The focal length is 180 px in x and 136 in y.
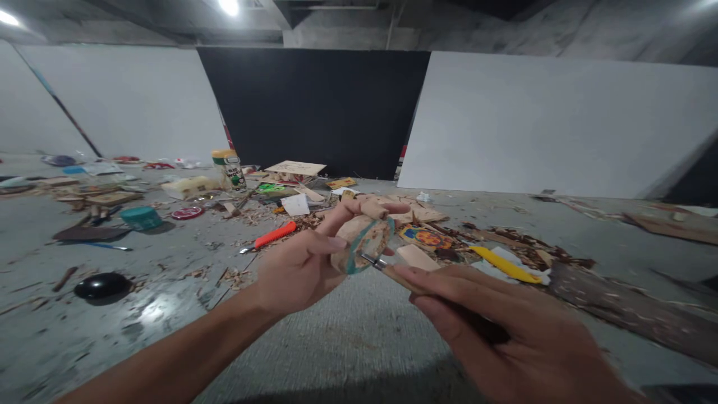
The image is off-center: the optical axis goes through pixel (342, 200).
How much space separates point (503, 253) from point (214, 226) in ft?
2.349

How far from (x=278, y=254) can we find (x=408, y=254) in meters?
0.348

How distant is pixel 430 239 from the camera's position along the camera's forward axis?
0.421m

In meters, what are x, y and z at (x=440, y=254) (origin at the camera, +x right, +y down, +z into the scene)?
(0.208, 0.151, 0.376)

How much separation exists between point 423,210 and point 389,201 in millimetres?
115

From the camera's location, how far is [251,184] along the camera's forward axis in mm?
764

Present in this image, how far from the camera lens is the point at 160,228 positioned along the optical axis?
451 mm

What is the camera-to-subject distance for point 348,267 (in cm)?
13.1

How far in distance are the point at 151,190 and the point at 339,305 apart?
84.9 cm

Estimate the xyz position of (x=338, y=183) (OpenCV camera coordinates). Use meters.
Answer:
(-0.015, -0.100, 0.779)

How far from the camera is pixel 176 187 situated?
581mm

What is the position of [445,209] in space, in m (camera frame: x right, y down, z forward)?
(0.357, 0.041, 0.617)

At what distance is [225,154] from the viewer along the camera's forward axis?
21.31 inches

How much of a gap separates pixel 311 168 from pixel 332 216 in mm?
669

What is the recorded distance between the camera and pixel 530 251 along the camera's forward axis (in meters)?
0.424

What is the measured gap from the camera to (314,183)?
0.816 metres

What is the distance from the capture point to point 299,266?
0.364 ft
